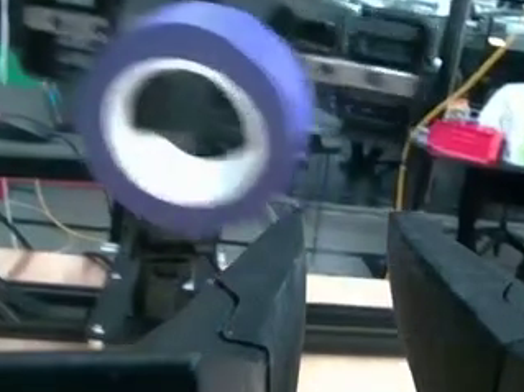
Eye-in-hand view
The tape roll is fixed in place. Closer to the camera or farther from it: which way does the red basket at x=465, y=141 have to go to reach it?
closer
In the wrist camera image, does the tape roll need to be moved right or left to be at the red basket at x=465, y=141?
right
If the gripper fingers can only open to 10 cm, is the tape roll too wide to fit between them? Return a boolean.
False
